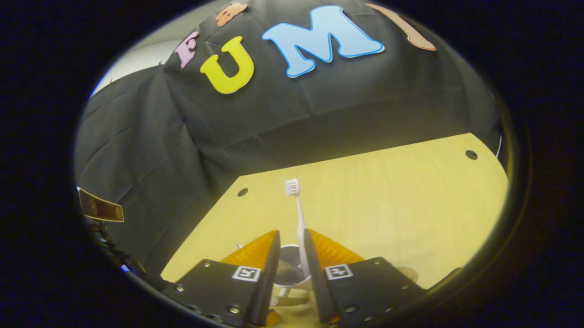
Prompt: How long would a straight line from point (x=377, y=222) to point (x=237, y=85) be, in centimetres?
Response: 74.1 centimetres

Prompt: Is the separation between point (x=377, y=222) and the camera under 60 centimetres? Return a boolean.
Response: True

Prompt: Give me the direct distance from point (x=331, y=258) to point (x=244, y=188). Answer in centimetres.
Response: 61.7 centimetres

